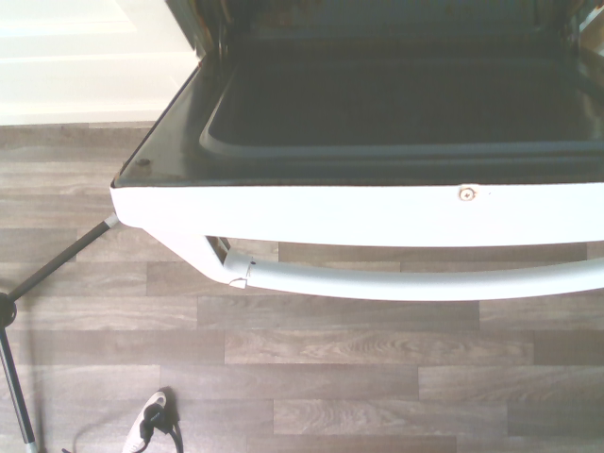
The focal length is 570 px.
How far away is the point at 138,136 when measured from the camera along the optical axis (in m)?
1.123

